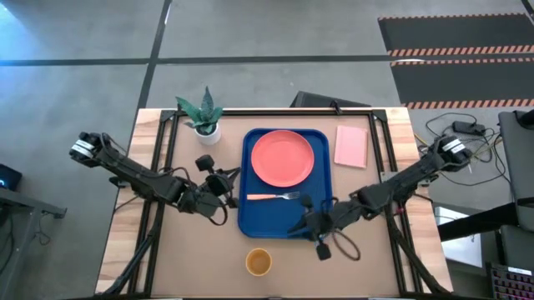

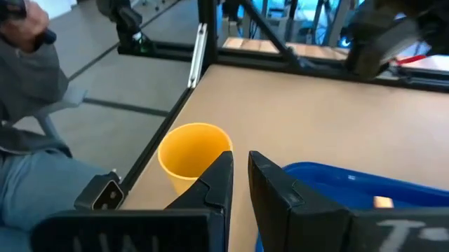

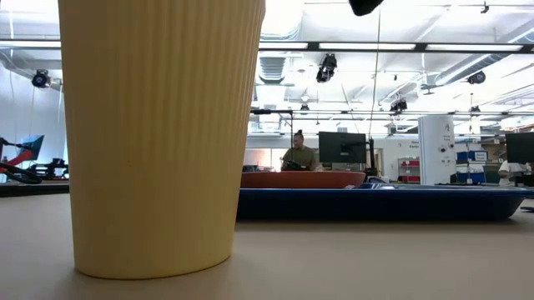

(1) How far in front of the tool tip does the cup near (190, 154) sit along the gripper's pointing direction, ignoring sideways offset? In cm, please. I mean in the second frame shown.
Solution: 16.6
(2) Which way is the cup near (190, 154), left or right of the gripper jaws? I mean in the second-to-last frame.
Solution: left
